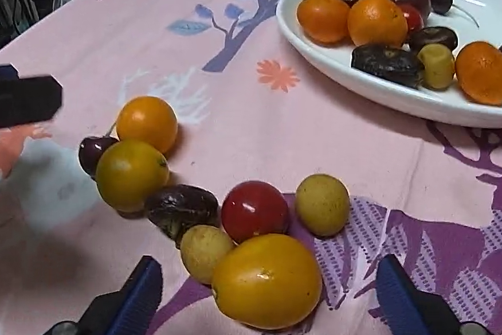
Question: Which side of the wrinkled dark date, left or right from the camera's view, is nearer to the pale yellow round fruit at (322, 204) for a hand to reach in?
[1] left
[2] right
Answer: 2

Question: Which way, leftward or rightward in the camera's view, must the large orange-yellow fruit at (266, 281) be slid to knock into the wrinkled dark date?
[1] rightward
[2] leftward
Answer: 2

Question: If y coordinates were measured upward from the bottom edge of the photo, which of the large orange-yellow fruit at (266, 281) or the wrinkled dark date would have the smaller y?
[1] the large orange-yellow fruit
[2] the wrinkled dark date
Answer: 1

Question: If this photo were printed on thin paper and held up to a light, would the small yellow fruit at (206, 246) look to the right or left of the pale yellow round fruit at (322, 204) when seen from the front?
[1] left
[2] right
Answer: 1

